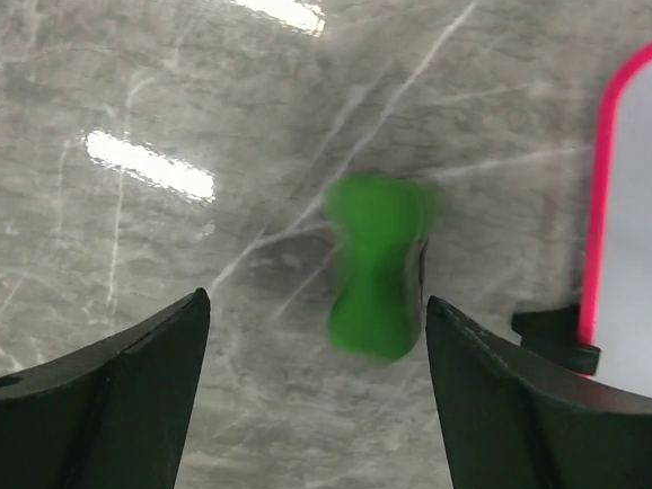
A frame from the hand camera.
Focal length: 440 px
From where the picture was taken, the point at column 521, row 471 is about 8 cm away.
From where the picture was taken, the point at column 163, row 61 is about 16 cm away.
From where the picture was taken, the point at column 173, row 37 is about 16 cm away.
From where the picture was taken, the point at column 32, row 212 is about 18 cm away.
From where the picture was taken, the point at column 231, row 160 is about 18 cm away.
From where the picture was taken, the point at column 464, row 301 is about 21 cm away.
